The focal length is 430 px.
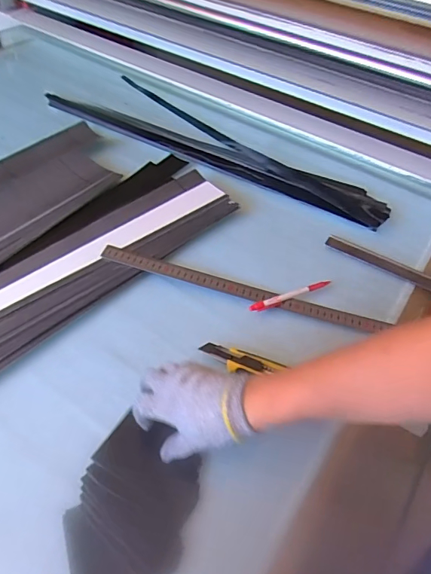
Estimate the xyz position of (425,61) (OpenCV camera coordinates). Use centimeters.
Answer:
(37.6, -40.5, 77.5)

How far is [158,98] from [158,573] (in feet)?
3.233

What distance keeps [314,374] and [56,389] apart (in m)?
0.320

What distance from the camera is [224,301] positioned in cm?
62.1

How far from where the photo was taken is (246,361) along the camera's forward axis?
54.1cm

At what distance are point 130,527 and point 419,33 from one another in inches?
36.53

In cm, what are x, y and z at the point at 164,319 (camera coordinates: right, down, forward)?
(-7.1, 4.5, 60.3)

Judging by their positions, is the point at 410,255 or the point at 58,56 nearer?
the point at 410,255

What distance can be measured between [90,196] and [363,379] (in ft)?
1.869

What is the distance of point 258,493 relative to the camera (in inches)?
18.54

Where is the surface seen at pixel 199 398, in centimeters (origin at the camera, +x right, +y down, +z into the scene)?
(-1.6, 10.8, 42.2)

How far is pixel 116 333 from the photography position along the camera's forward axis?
1.914 feet

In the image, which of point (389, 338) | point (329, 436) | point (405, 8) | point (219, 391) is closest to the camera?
point (389, 338)

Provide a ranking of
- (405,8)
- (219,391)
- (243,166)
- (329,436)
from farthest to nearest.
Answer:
1. (405,8)
2. (243,166)
3. (329,436)
4. (219,391)

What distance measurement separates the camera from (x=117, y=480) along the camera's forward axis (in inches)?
17.70

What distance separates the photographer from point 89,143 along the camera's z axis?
90.3 centimetres

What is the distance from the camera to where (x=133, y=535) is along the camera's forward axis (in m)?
0.421

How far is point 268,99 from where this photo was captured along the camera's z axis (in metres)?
1.027

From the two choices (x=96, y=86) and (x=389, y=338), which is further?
(x=96, y=86)

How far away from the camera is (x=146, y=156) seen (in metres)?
0.873

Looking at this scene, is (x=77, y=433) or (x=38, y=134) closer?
(x=77, y=433)

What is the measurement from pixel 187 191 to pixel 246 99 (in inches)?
17.37

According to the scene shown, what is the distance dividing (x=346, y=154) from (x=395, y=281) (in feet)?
1.160
